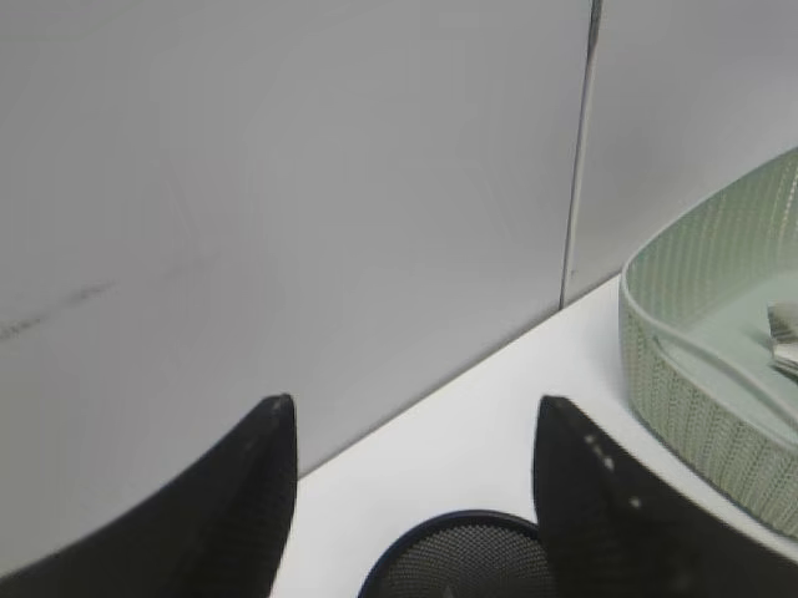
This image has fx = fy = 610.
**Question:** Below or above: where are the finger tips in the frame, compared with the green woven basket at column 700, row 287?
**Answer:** In the frame, the finger tips are below the green woven basket at column 700, row 287.

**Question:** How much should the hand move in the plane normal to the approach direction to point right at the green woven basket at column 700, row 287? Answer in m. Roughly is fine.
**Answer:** It's 0.18 m to the right and 0.07 m down in the gripper's frame.

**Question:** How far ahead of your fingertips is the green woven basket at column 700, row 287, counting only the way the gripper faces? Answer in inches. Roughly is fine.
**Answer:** Estimated 10 in.

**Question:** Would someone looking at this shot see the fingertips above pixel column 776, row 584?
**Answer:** Yes.

